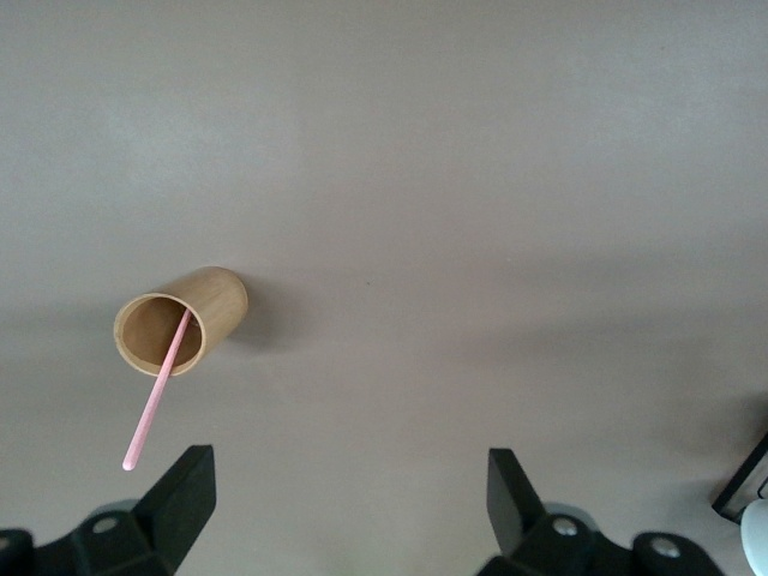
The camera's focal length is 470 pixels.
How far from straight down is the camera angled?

approximately 13 deg

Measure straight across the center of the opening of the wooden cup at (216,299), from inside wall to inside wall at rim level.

approximately 7.4 cm

